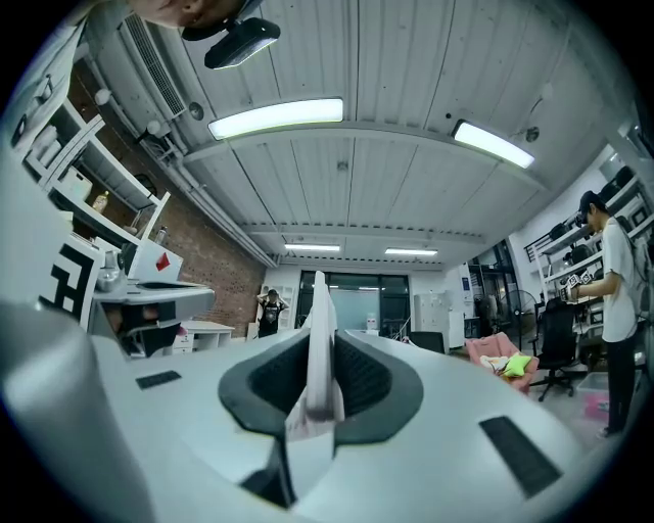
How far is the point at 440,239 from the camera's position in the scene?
2775mm

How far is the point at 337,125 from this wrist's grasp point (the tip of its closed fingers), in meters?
1.606

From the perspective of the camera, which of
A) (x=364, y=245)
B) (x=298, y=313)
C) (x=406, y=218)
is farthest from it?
(x=298, y=313)

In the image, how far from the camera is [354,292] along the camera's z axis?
171.80 inches

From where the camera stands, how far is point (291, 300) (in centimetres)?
418.4

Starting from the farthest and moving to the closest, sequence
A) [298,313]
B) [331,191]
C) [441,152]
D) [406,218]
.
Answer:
[298,313], [406,218], [331,191], [441,152]

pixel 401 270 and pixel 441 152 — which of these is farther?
pixel 401 270

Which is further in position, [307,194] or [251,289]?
[251,289]

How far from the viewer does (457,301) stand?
3.797 metres

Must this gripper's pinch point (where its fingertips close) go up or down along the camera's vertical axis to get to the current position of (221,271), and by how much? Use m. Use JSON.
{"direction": "down", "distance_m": 0.258}

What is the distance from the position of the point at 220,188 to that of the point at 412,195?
3082mm

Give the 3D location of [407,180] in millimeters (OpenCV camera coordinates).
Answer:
(1075, -1018, 1824)

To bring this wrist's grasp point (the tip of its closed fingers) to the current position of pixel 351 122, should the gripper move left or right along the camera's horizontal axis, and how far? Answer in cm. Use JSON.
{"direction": "right", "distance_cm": 23.5}

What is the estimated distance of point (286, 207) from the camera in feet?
8.510

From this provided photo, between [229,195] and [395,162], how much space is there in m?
2.645

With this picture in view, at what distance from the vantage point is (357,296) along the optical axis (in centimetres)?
431.9

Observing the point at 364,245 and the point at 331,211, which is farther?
the point at 364,245

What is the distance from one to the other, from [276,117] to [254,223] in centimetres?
248.2

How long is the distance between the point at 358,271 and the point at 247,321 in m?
3.361

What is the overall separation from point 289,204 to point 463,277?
18.116 feet

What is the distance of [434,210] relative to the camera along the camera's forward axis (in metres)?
2.258

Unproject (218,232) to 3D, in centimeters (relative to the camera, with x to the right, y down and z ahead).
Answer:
(-210.5, -44.9, 259.3)

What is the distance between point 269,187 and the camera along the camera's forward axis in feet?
7.107

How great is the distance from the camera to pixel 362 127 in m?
1.137

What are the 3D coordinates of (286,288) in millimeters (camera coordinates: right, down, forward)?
(-1180, 952, 4316)

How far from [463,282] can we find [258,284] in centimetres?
638.1

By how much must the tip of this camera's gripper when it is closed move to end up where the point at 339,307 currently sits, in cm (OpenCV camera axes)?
(35.8, 144.6, 415.9)
